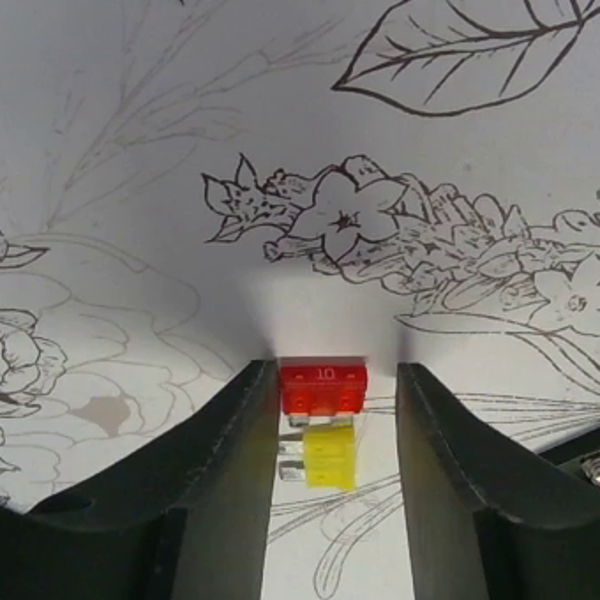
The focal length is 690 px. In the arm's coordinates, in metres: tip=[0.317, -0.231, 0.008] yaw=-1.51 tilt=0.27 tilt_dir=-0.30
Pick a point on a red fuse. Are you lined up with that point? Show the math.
Red fuse: pixel (318, 387)
Going straight down, the gripper lands at: (312, 371)
Gap right in the image ≈ 0.001 m
Gap up in the image ≈ -0.005 m
Image right, in the arm's axes = (cos(yaw), sin(yaw)) = (cos(-1.51), sin(-1.51)) = (0.061, -0.998)
Image up, in the arm's axes = (-sin(yaw), cos(yaw)) = (0.998, 0.061)
Move = gap right × image right + gap up × image up = 0.001 × (0.061, -0.998) + (-0.005) × (0.998, 0.061) = (-0.005, -0.001) m
Goal = tip + move = (0.317, -0.231) + (-0.005, -0.001) = (0.312, -0.232) m
Length of the move = √((-0.005)² + (-0.001)²) = 0.005 m
Lined up (within 0.02 m)? 0.005 < 0.02, so yes
